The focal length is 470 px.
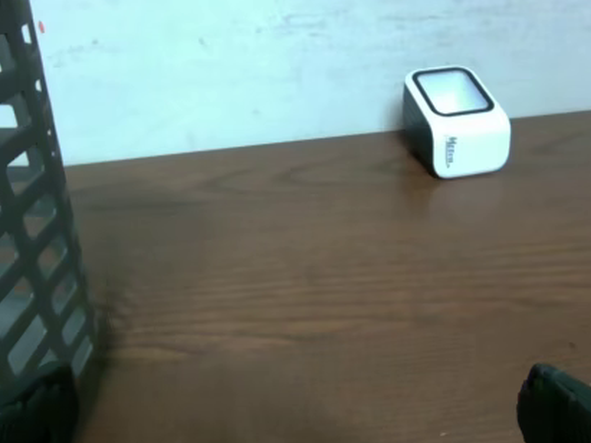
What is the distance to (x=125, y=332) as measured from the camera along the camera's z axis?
1.127 feet

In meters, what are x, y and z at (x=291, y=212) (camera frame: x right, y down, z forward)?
(-0.004, -0.009, 0.473)

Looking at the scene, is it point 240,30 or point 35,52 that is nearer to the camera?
point 35,52

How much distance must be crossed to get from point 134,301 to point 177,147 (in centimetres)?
28.5

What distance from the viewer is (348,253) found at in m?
0.409

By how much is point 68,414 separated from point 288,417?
200mm

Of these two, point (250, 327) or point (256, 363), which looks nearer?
point (256, 363)

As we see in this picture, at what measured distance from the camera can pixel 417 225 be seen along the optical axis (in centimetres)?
43.9

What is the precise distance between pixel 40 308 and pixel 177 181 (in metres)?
0.343

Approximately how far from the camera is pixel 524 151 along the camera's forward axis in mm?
557

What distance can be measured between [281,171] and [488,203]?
0.228 m

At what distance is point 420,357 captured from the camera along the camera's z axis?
12.19 inches

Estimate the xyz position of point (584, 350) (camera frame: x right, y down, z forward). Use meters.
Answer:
(0.191, 0.085, 0.307)

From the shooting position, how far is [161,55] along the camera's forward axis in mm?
544

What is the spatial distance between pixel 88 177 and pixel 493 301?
472mm

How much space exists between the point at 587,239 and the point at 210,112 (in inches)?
17.03

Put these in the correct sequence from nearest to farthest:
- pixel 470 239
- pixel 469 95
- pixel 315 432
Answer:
pixel 315 432 < pixel 470 239 < pixel 469 95

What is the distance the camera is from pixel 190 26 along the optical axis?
0.532m

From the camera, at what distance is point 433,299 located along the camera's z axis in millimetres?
355

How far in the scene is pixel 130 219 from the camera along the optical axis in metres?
0.480

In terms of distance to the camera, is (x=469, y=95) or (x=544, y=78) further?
(x=544, y=78)

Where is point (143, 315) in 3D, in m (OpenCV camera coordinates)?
(-0.117, 0.072, 0.358)

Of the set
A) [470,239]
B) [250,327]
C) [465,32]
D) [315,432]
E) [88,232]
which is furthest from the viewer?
[465,32]
